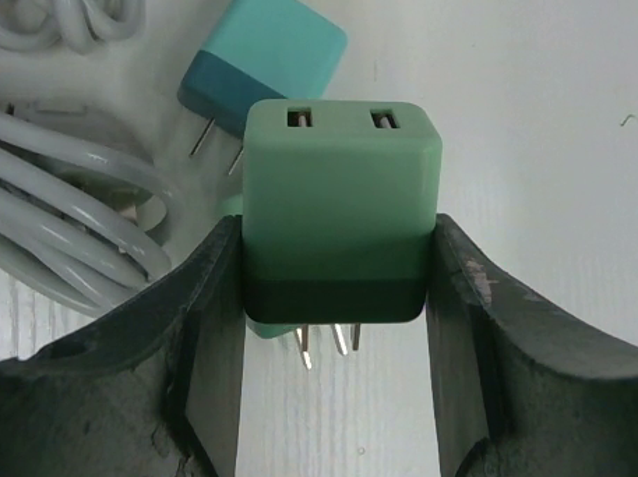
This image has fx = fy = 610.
What distance separates the teal plug at (267, 59) from the camera? Measure in centimetres. Format: JSON -> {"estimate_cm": 19.2}
Could you tell me whether the green plug at (341, 156) would fit into a gap 2cm wide? Format: JSON -> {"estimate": false}
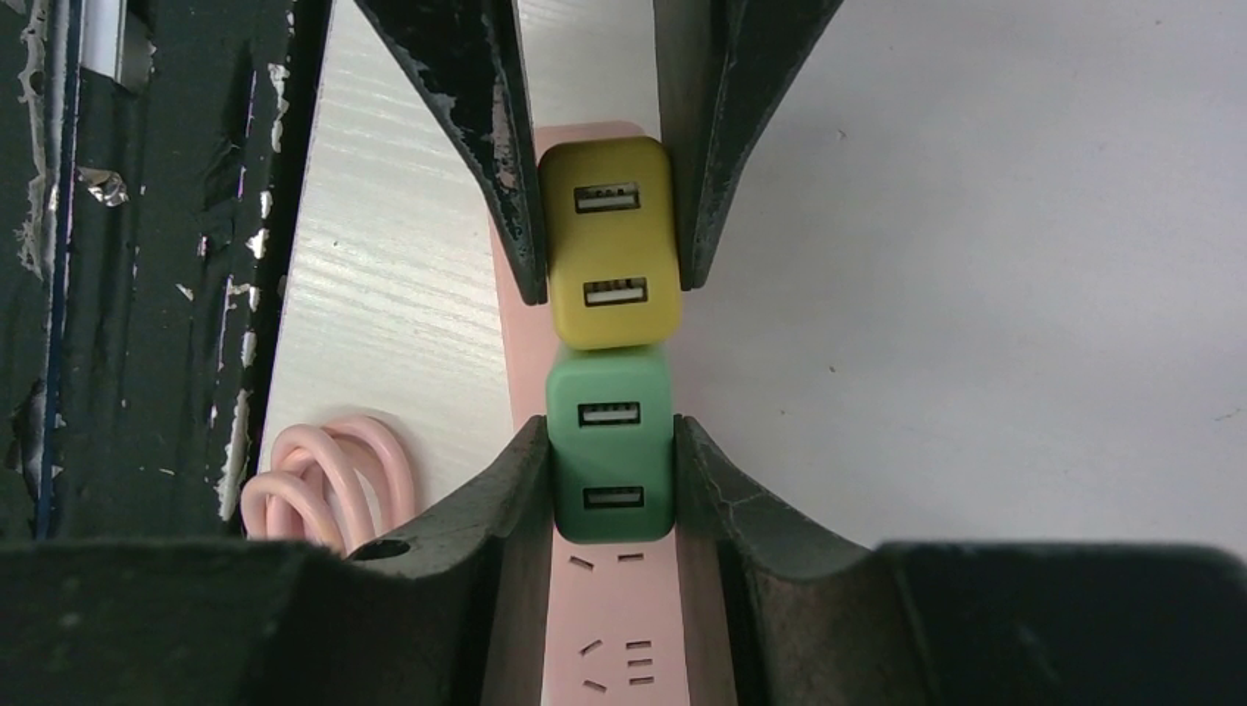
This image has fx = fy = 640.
What distance separates the pink socket strip at (344, 447) from the camera? Measure in centimetres. Format: JSON -> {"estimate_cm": 20.0}
Could you tell me whether the yellow plug at (608, 175) would fit into a gap 4cm wide? Format: JSON -> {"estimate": true}
